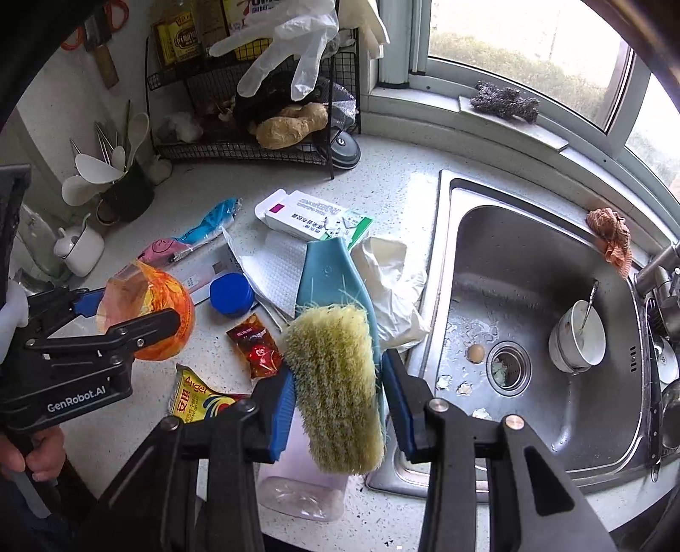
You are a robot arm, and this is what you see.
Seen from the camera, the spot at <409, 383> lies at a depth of 8.8 centimetres.
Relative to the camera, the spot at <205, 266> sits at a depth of 26.6 centimetres.
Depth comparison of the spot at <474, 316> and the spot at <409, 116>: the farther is the spot at <474, 316>.
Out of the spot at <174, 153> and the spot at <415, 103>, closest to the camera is the spot at <415, 103>.
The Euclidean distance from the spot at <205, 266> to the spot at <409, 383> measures 26.2 centimetres.
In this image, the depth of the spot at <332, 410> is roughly 9.9 centimetres.
